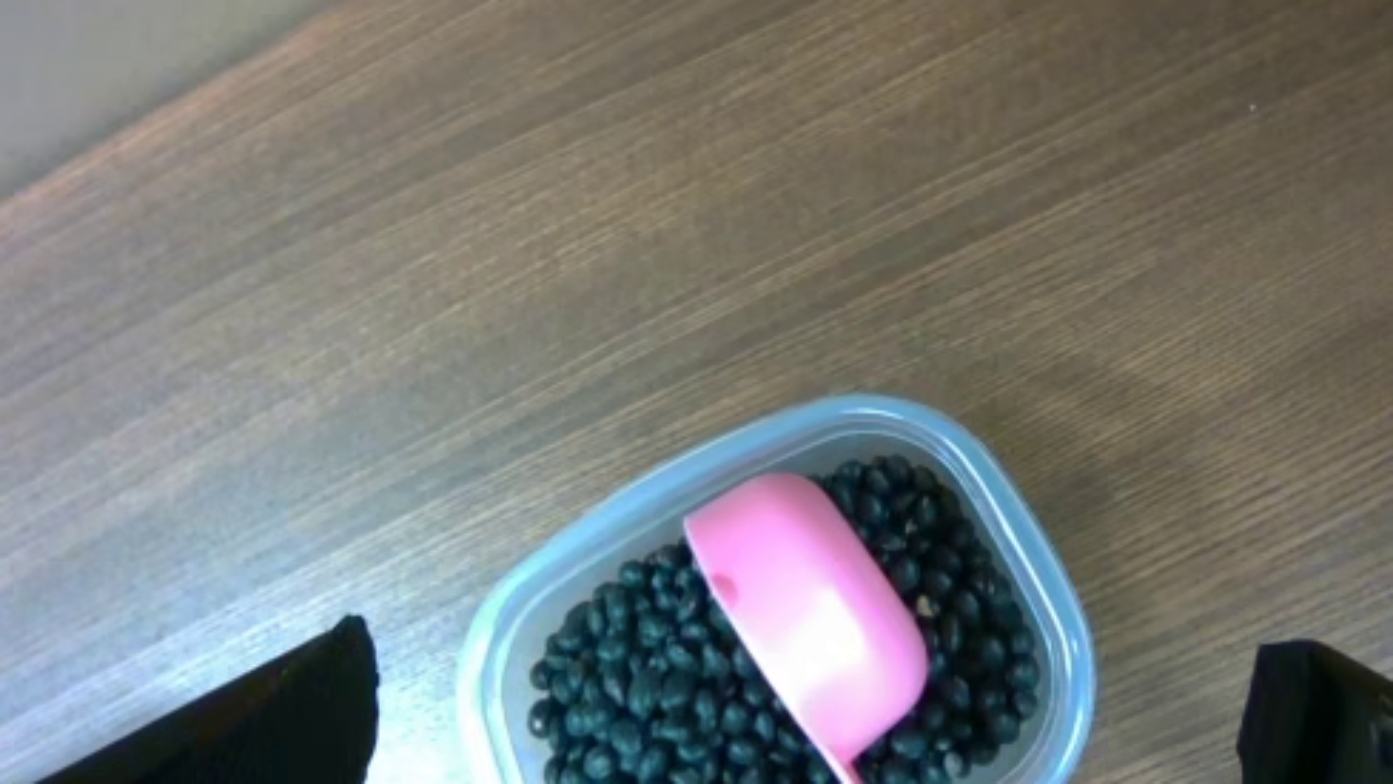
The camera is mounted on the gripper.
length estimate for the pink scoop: 3 in.
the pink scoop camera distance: 8 in.
